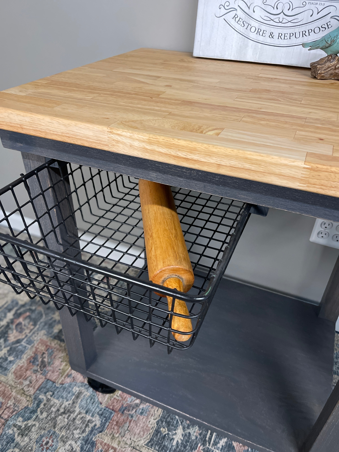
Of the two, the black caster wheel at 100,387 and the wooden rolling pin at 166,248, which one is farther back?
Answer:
the black caster wheel
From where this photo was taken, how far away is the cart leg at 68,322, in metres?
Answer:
1.04 metres
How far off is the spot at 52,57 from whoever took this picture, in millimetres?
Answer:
1192 millimetres
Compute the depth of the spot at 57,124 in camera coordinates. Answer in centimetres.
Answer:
70 centimetres
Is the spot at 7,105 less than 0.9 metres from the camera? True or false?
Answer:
true
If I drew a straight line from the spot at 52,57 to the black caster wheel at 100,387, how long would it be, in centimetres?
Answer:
85 centimetres
